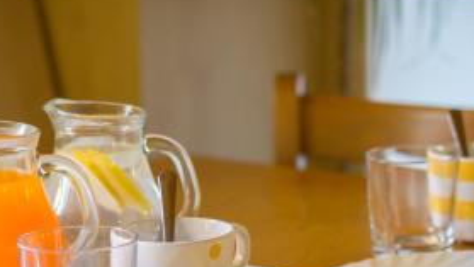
Camera distance of the pitcher with lemon slice near x=118, y=159 in feet?
=> 4.6 ft.
Camera distance of the spot at pixel x=67, y=135 in feet?
=> 4.7 ft.
Camera distance of the spot at pixel x=135, y=204 in feet?
=> 4.6 ft.
Camera distance of the spot at pixel x=16, y=150 in feet?
=> 4.4 ft.
Camera distance of the spot at pixel x=109, y=164 in feet?
=> 4.6 ft.
Determine the distance from the spot at pixel x=135, y=204 to the spot at pixel x=109, y=164. Give it in feet.
=> 0.1 ft.
